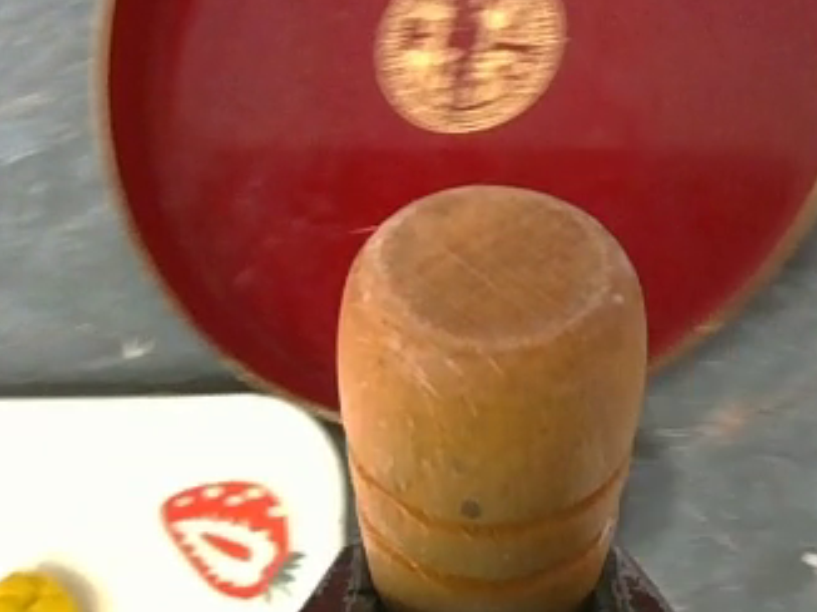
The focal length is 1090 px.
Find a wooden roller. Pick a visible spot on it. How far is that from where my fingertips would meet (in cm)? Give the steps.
Where the fingertips would meet: pixel (495, 565), depth: about 14.9 cm
Wooden roller: pixel (489, 312), depth: about 9.4 cm
Forward = object depth - fingertip depth = 9.4 - 14.9 = -5.5 cm
Right of the fingertips: about 0.0 cm
Down from the fingertips: about -2.8 cm
Total distance = sqrt(forward^2 + right^2 + down^2) = sqrt((-5.5)^2 + 0.0^2 + (-2.8)^2) = 6.2 cm
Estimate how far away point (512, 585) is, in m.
0.114
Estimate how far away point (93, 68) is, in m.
0.433
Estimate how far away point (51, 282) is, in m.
0.467
